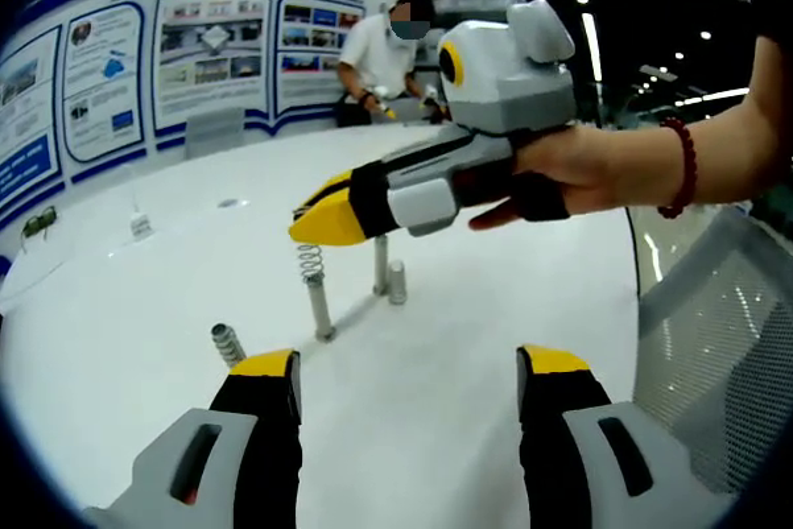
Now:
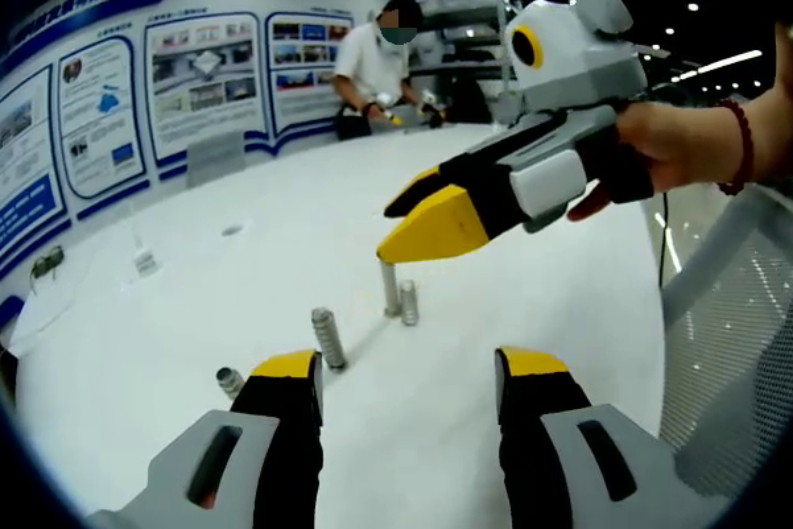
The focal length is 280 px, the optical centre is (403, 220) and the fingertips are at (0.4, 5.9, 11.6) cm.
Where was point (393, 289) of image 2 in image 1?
[383, 268]
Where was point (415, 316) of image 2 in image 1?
[404, 296]
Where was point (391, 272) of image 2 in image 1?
[383, 252]
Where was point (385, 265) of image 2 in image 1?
[379, 245]
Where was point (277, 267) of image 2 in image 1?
[270, 240]
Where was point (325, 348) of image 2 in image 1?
[315, 317]
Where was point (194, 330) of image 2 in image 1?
[186, 293]
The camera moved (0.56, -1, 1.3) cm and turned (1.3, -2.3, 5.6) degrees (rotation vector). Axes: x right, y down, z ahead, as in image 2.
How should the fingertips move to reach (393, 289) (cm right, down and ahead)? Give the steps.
Match in image 1: (383, 268)
Lens distortion: too large to triangulate
Depth by eye ≈ 23.1 cm
Right of the camera = (x − centre x) × depth / focal length = (393 − 403) × 23.1 / 280 = -0.8 cm
Down from the camera = (y − centre y) × depth / focal length = (289 − 220) × 23.1 / 280 = 5.7 cm
Offset = (right, down, depth) − fingertips = (-0.8, 5.7, 23.1) − (0.4, 5.9, 11.6) = (-1.2, -0.2, 11.5) cm
Is that point where the fingertips would close? no
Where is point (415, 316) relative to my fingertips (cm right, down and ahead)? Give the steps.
Match in image 1: (404, 296)
Lens distortion: too large to triangulate
Depth by eye ≈ 23.2 cm
Right of the camera ≈ 1.1 cm
Down from the camera ≈ 8.4 cm
Offset = (right, down, depth) − fingertips = (1.1, 8.4, 23.2) − (0.4, 5.9, 11.6) = (0.7, 2.5, 11.6) cm
Is that point where the fingertips would close? no
